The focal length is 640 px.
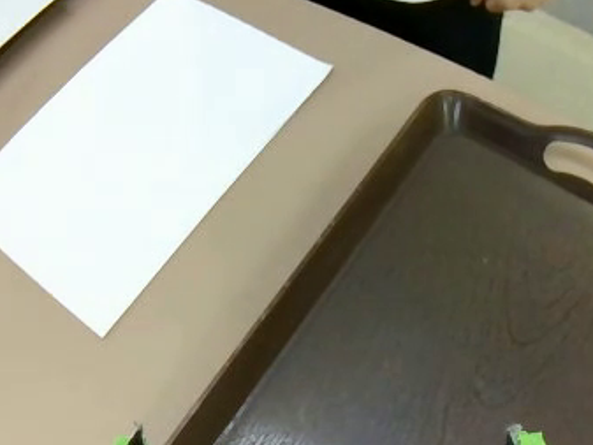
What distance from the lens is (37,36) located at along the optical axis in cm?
58.6

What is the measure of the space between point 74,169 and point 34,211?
49 millimetres

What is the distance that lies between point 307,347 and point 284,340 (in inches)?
0.66

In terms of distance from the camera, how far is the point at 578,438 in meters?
0.361

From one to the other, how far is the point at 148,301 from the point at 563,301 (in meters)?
0.289

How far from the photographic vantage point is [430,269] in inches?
17.43

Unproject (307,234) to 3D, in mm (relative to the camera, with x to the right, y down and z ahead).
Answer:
(7, 9, 454)

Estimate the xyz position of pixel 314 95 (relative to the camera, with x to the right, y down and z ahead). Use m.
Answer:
(0.014, -0.102, 0.508)

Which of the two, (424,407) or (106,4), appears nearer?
(424,407)

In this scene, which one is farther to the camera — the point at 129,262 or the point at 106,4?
the point at 106,4

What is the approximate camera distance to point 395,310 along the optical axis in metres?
0.436

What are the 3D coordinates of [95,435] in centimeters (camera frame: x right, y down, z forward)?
(-13.9, 14.5, 41.2)

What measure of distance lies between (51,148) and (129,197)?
0.101m

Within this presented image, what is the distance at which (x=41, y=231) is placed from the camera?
1.616 feet

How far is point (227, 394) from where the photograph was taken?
0.425 m

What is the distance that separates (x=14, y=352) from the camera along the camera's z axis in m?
0.441

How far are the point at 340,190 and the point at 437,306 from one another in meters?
0.109

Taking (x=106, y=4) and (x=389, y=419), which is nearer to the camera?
(x=389, y=419)

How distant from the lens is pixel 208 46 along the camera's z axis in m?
0.541

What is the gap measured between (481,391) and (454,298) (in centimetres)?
6.8

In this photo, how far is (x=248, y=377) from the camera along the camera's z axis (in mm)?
432
